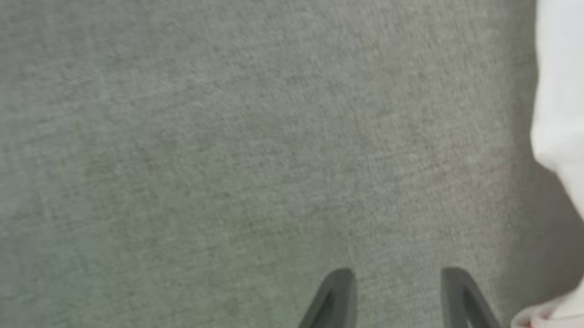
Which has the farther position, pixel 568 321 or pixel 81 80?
pixel 81 80

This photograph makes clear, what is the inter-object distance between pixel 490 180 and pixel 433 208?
1.9 centimetres

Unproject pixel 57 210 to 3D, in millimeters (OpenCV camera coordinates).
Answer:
(-60, 12, 140)

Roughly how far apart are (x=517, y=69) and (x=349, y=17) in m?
0.05

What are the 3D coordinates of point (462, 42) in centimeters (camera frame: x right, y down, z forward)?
(4.9, -3.6, 13.6)

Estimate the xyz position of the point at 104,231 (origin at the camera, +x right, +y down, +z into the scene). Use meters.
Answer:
(-0.048, 0.018, 0.139)

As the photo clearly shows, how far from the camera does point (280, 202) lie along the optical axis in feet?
0.45

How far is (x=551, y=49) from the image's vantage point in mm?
121

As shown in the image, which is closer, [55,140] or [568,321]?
[568,321]

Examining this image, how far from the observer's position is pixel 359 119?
0.448 feet

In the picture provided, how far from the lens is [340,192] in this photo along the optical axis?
13.6 cm

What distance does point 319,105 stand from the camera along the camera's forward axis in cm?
13.7

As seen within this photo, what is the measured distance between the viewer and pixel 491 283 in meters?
0.13

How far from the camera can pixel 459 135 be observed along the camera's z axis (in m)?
0.14

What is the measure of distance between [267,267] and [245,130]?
0.04 m

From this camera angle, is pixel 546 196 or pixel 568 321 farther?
pixel 546 196

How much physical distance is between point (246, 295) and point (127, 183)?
0.04 meters

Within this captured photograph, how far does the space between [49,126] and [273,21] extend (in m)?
0.06

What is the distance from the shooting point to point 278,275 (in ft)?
0.45

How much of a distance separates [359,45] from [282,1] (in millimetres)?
24

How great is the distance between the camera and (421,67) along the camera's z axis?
0.447ft
